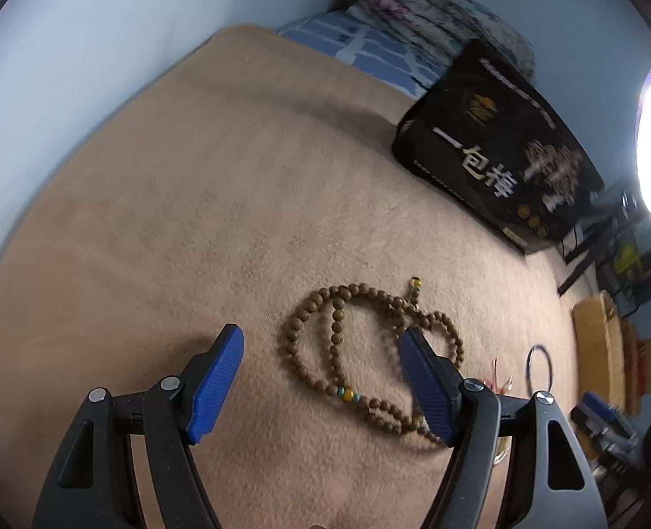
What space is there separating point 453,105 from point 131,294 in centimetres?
27.8

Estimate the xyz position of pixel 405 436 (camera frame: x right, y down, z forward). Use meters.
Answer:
(0.050, 0.107, 0.139)

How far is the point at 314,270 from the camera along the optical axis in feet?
0.540

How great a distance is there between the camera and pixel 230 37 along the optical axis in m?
0.244

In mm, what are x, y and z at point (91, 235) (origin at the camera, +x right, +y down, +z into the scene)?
(-140, -17, 116)

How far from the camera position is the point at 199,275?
136mm

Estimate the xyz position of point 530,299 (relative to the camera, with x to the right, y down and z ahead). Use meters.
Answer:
(0.242, 0.042, 0.251)

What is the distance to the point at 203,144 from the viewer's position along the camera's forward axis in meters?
0.172

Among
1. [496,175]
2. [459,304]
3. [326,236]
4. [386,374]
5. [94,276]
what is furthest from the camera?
[496,175]

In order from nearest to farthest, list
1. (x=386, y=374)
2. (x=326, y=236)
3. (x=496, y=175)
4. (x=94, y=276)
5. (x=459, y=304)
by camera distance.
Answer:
1. (x=94, y=276)
2. (x=386, y=374)
3. (x=326, y=236)
4. (x=459, y=304)
5. (x=496, y=175)

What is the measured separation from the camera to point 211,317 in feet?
0.428

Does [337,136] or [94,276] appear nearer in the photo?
[94,276]

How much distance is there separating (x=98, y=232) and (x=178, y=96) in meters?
0.148

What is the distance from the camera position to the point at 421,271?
0.198 meters

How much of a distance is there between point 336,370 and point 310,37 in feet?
1.860

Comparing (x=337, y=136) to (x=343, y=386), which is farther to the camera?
(x=337, y=136)

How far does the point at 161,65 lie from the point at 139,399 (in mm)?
298

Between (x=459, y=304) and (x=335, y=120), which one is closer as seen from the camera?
(x=459, y=304)

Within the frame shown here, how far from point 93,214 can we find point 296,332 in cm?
14.8

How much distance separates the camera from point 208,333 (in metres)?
0.126

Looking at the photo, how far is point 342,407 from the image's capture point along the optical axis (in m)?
0.135

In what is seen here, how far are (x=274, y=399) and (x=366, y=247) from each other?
0.382 feet

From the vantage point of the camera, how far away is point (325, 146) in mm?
217
